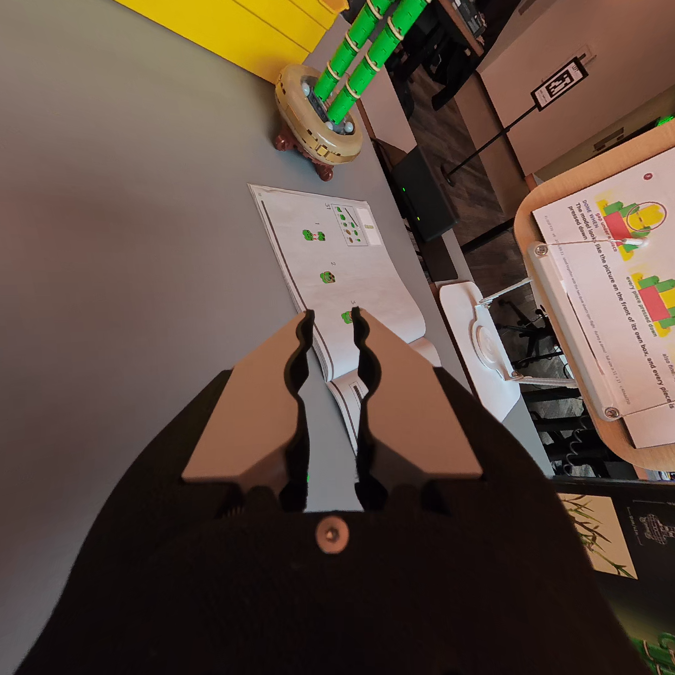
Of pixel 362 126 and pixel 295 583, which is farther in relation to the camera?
pixel 362 126

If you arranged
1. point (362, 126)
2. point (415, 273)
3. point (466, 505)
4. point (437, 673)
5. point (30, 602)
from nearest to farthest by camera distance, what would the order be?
point (437, 673) → point (466, 505) → point (30, 602) → point (415, 273) → point (362, 126)

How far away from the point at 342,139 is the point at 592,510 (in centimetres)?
44.8

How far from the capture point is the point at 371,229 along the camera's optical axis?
14.56 inches

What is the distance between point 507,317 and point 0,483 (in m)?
3.185

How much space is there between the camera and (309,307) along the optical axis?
259 mm

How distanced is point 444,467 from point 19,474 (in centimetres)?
18.0

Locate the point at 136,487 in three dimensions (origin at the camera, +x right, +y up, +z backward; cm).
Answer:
(-4.3, -3.2, -6.1)

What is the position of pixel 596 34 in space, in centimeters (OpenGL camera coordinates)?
(421.1, 492.6, -461.2)

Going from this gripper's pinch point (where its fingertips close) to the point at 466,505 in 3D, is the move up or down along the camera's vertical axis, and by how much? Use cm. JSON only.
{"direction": "down", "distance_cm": 4.8}

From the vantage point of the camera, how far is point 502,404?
17.83 inches

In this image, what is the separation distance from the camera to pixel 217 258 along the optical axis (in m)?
0.219

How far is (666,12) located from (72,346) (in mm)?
7895

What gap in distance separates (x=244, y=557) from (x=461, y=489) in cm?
4.4

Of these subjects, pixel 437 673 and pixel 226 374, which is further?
pixel 226 374

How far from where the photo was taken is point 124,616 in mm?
41

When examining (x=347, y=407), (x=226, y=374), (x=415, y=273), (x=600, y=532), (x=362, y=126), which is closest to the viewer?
(x=226, y=374)

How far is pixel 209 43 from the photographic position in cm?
27.1

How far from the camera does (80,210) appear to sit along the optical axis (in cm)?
17.1

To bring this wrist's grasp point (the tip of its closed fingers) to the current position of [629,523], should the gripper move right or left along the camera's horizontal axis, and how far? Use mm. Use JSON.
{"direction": "right", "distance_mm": 271}

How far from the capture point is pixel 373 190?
1.327ft

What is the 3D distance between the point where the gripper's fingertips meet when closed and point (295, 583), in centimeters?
12.1

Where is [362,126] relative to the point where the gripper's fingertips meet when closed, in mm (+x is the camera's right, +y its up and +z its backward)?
(40, 318, -290)

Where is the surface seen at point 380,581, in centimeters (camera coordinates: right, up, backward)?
(0.7, -3.8, -4.5)

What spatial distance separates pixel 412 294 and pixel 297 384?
1.025 ft

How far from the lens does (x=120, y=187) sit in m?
0.190

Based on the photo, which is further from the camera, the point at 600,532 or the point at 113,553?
the point at 600,532
